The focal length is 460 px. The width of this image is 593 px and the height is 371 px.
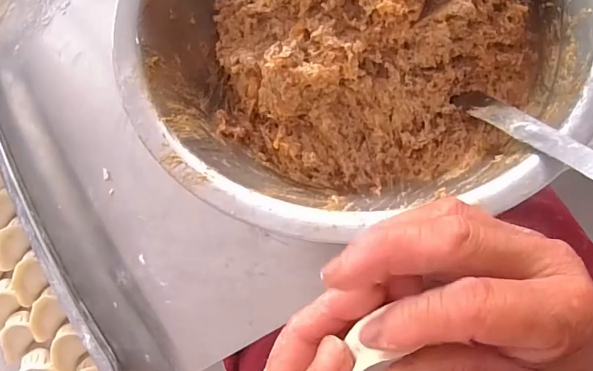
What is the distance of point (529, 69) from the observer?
26.1 centimetres

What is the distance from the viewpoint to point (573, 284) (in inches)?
5.18

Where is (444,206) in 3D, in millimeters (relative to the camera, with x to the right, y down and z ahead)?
(54, 7, 163)

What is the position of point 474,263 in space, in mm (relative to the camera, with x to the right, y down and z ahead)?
(59, 24, 143)

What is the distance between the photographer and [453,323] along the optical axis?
133 millimetres

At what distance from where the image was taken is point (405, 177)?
0.27m

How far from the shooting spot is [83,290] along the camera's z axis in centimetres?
33.9

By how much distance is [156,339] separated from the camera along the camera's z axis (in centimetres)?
31.9

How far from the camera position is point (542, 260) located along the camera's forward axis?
0.14 m

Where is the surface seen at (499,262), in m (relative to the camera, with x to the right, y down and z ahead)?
(0.068, 0.024, 0.143)

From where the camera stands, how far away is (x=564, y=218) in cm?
34.8

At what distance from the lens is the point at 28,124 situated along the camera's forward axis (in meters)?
0.39
